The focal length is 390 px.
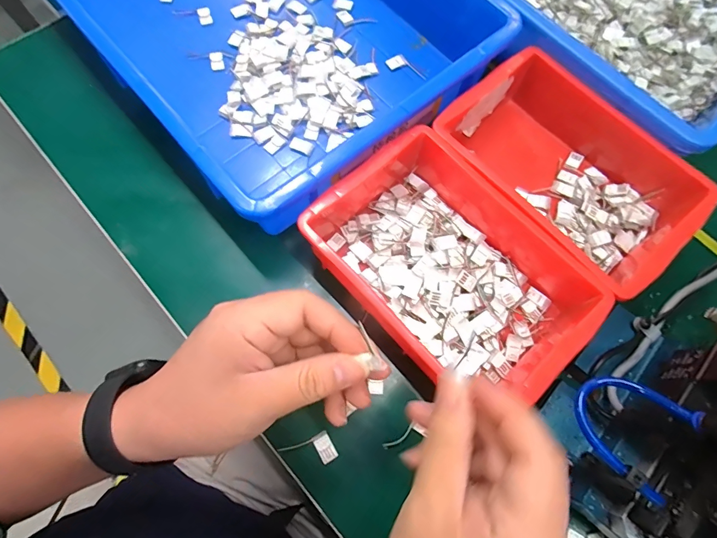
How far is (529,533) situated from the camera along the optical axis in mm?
154

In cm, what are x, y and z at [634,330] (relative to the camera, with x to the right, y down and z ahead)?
(21.4, 4.7, 30.5)

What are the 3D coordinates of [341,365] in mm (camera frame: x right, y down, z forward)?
(-9, 50, 207)

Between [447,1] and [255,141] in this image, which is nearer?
[255,141]

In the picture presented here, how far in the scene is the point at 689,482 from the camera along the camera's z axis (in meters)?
0.24

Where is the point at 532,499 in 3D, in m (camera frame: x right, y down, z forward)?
(0.070, 0.093, 0.158)

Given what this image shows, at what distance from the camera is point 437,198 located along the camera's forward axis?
0.34m

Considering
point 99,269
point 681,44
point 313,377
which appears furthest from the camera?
point 99,269

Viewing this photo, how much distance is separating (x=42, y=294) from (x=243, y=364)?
5.742 ft

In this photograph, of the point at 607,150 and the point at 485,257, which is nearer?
the point at 485,257

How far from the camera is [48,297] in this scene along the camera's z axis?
153.6cm

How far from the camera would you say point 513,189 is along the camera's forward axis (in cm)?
35.2

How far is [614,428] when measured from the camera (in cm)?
28.0

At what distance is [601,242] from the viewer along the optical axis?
32.8cm

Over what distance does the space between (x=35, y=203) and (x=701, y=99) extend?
5.377 ft

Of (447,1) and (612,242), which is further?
(447,1)

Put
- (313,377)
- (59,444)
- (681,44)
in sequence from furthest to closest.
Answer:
1. (681,44)
2. (59,444)
3. (313,377)

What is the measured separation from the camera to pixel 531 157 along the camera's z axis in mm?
366

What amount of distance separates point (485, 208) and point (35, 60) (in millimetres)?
438

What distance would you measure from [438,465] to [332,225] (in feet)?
0.67

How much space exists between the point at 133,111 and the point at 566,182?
41.3 centimetres

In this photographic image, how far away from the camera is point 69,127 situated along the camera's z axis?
365 mm

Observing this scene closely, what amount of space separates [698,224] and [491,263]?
146mm
